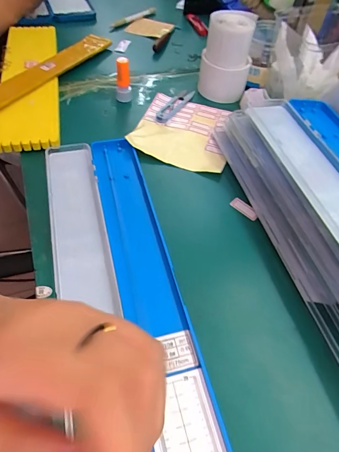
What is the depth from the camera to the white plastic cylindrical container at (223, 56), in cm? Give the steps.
Edge pixels: (233, 10), (220, 103)
Physical size across the view ~ 16.4 cm
Size in the image = sqrt((233 - 220)**2 + (103 - 10)**2) = 94 px
Focal length ~ 320 px
Depth = focal length * physical size / size in the image = 320 * 16.4 / 94 = 55.8 cm
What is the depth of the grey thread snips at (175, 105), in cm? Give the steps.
Edge pixels: (159, 123), (193, 90)
Physical size across the view ~ 8.0 cm
Size in the image = sqrt((193 - 159)**2 + (123 - 90)**2) = 47 px
Depth = focal length * physical size / size in the image = 320 * 8.0 / 47 = 54.5 cm
